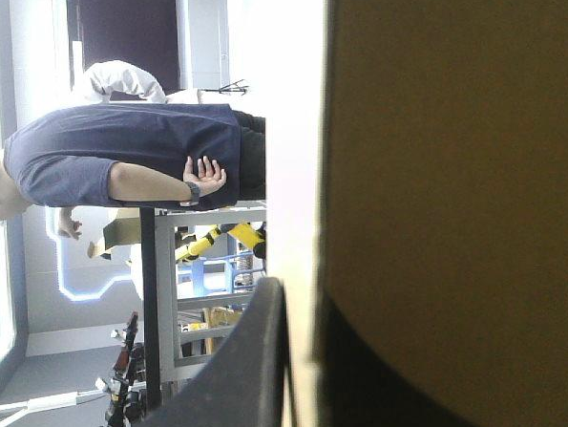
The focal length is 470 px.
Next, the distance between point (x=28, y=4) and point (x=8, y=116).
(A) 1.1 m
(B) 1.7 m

A

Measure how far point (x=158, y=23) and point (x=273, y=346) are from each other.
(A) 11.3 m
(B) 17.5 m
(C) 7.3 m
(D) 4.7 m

D

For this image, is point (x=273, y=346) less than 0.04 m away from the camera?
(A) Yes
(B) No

B

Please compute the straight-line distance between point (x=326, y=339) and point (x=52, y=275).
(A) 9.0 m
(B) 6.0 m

B

